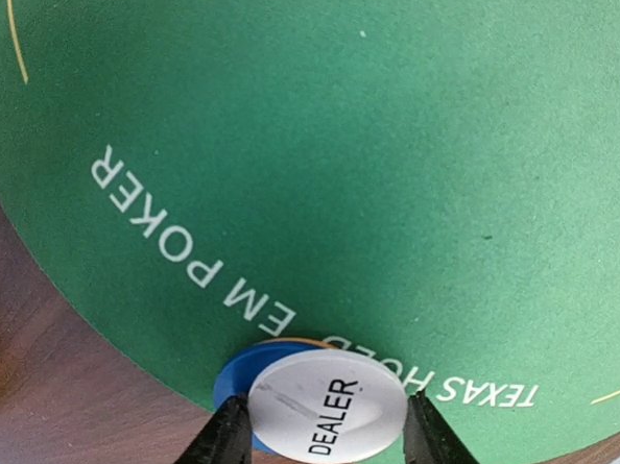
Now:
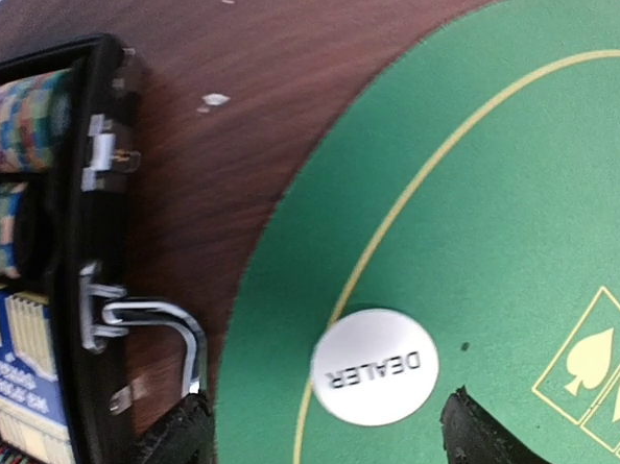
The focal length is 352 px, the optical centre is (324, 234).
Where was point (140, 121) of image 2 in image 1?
out of view
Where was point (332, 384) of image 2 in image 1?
out of view
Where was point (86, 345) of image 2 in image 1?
out of view
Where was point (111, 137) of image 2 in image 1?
out of view
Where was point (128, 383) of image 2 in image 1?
out of view
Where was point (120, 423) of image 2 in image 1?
out of view
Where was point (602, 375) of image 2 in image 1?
out of view
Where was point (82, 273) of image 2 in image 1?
out of view
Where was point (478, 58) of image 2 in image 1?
out of view
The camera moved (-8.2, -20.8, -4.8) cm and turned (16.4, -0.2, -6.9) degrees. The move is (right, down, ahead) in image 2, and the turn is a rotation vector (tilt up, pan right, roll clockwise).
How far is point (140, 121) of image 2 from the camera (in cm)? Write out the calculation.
Match in image 1: out of view, so can't triangulate
Depth by eye ~ 12.9 cm
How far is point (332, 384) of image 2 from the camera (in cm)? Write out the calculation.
Match in image 1: out of view, so can't triangulate
Depth by eye ~ 12.5 cm
